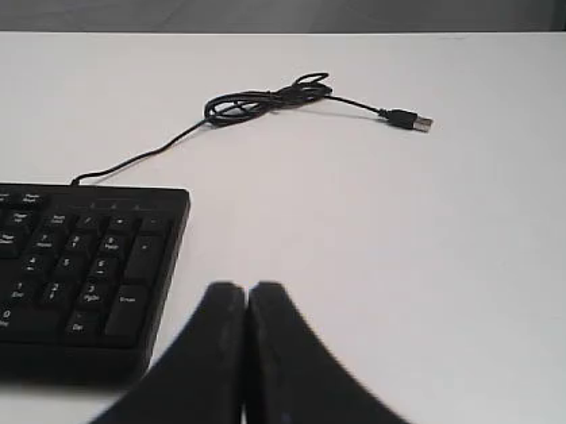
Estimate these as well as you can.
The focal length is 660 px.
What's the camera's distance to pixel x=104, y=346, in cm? 31.2 cm from the camera.
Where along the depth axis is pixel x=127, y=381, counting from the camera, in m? I'd estimate 0.308 m.
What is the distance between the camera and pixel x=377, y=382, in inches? About 12.7 in from the camera.
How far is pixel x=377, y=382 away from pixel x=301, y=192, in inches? Best guess: 6.1 in.
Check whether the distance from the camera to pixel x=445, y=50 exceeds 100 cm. nope
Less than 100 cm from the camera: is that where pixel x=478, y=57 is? yep
